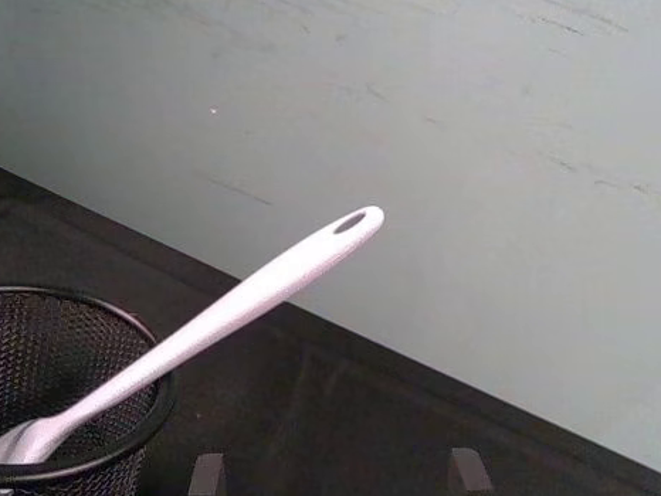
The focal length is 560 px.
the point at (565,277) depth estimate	69cm.
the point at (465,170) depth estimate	68cm.
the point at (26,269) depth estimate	37cm.
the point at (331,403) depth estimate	35cm.
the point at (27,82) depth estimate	79cm.
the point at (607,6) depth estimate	59cm.
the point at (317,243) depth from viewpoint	17cm.
